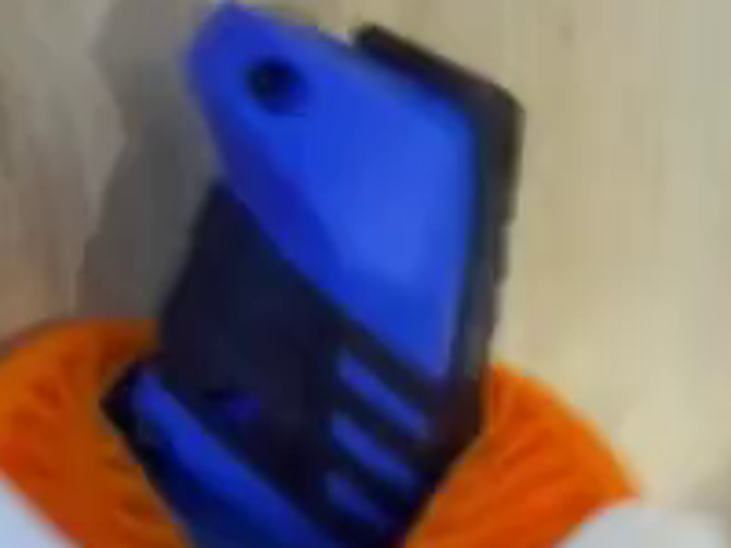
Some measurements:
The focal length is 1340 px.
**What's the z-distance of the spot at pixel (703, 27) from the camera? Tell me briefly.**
I'd say 26.8 cm.

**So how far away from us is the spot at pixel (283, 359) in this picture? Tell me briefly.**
That's 17.0 cm.

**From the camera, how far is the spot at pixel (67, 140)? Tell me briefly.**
Estimated at 17.5 cm.

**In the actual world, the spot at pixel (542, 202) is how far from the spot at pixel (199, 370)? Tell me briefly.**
The distance is about 10.0 cm.

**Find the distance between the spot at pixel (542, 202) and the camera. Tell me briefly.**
Estimated at 25.3 cm.

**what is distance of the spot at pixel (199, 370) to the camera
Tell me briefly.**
About 17.3 cm from the camera.

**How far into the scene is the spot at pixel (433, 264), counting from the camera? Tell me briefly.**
Maybe 16.7 cm.

